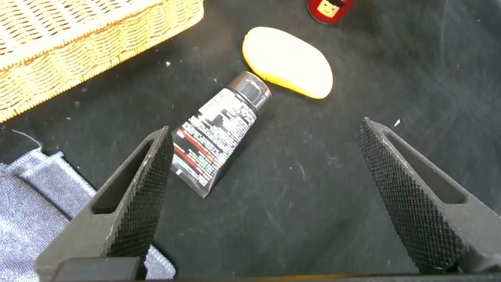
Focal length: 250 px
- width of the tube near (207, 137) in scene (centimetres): 5.4
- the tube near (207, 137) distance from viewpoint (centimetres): 25.6
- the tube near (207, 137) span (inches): 5.1
